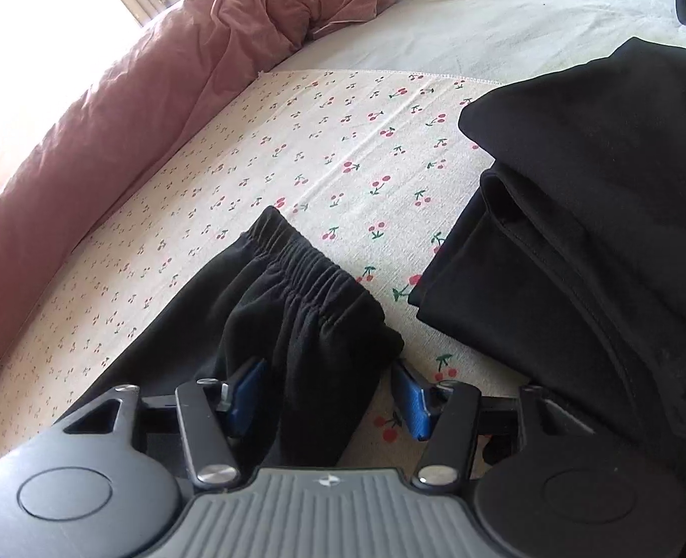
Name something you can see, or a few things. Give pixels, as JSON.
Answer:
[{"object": "cuff", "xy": [310, 278]}]

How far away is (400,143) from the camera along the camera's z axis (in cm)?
25.3

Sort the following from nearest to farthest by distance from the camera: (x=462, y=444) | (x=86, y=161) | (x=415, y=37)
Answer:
(x=462, y=444) → (x=415, y=37) → (x=86, y=161)

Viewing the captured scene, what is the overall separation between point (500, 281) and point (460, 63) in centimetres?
25.5

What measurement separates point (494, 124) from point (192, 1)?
695 millimetres

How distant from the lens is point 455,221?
0.608 feet

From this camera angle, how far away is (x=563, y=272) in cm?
11.8

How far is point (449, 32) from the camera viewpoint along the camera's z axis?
0.35 meters

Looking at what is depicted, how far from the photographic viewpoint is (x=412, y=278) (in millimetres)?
177

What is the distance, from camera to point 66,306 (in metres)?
0.39

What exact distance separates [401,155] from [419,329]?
0.13 m

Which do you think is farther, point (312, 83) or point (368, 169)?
point (312, 83)

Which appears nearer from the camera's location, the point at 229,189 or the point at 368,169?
the point at 368,169

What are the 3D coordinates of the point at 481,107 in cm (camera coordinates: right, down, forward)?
(6.8, -8.3, 16.1)

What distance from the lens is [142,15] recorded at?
60.42 inches

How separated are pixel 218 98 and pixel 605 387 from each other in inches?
23.90

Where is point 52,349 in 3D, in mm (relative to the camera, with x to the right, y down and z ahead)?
(-341, 84, 343)

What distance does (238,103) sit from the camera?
1.667ft
